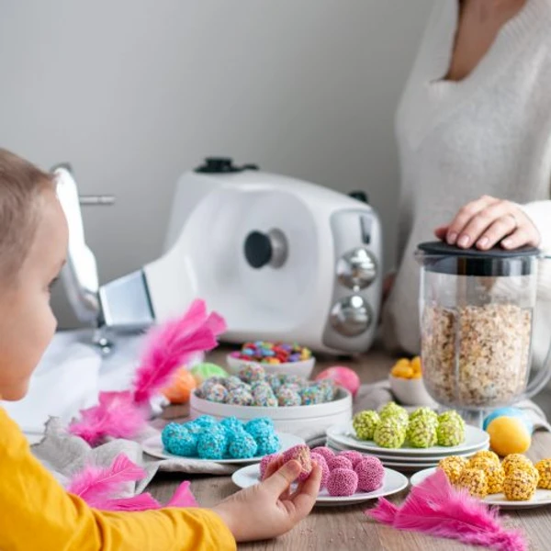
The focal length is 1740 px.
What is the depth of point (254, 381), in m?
2.028
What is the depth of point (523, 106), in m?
2.424
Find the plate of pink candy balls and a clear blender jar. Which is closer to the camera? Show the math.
Plate of pink candy balls: at (334, 477), depth ≈ 171.1 cm
Clear blender jar: at (478, 326), depth ≈ 194.1 cm
Compare the depths: 171.1 < 194.1
Closer: plate of pink candy balls
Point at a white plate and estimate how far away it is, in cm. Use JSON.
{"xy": [323, 496], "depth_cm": 171.3}
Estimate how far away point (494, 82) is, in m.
2.453
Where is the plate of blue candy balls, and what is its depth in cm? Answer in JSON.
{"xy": [220, 439], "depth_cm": 184.1}
